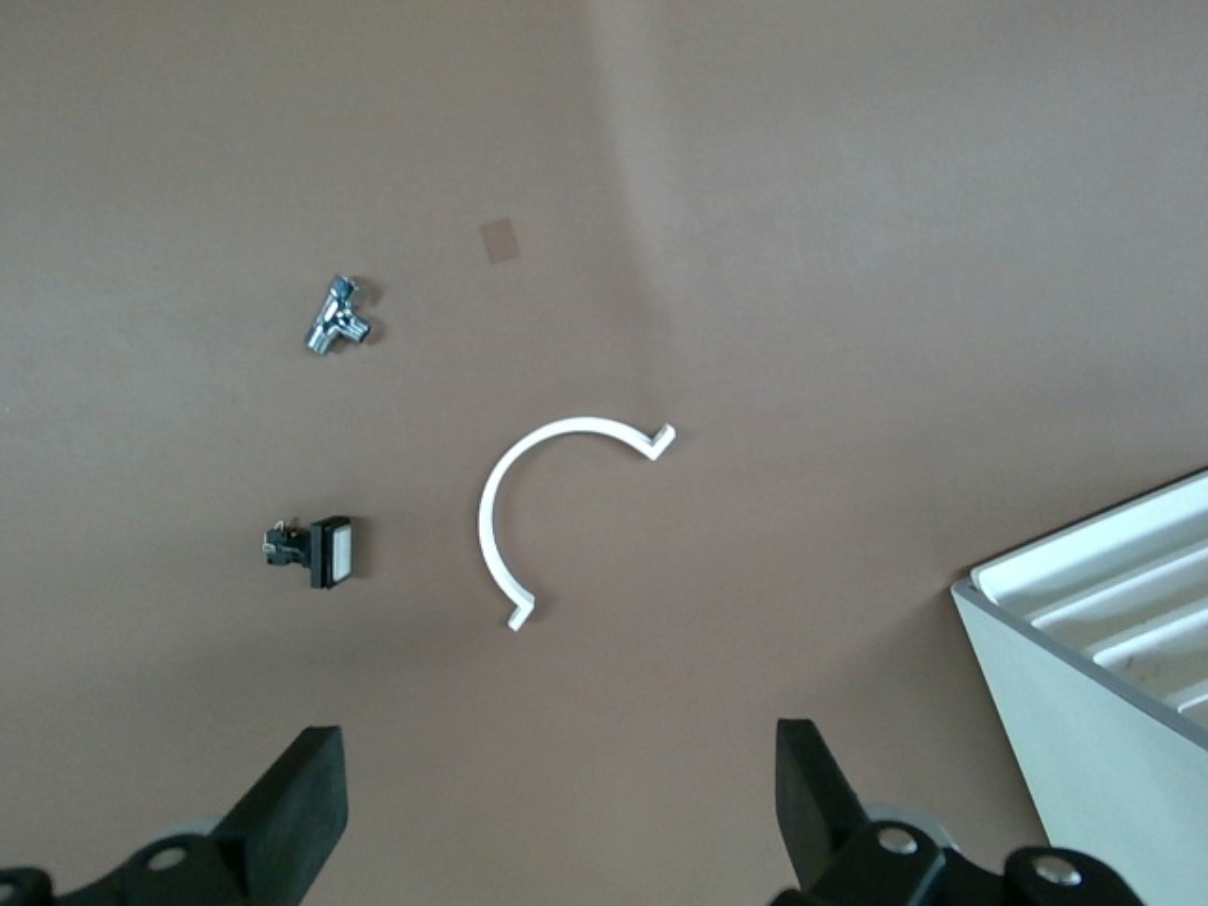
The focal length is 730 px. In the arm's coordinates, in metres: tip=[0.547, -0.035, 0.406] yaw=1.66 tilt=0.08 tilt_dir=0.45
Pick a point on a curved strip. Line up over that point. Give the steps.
Curved strip: at (652, 448)
Going straight down, the gripper lands at: (582, 456)
Gap right in the image ~ 0.054 m
Gap up in the image ~ 0.006 m
Image right, in the arm's axes = (cos(yaw), sin(yaw)) = (cos(1.66), sin(1.66)) = (-0.089, 0.996)
Image up, in the arm's axes = (-sin(yaw), cos(yaw)) = (-0.996, -0.089)
Move = gap right * image right + gap up * image up = 0.054 * (-0.089, 0.996) + 0.006 * (-0.996, -0.089) = (-0.011, 0.053) m
Target = tip + move = (0.547, -0.035) + (-0.011, 0.053) = (0.536, 0.018) m
Distance to move = sqrt((-0.011)**2 + 0.053**2) = 0.054 m
Lined up to begin with (within 0.02 m)? 0.054 >= 0.02, so no
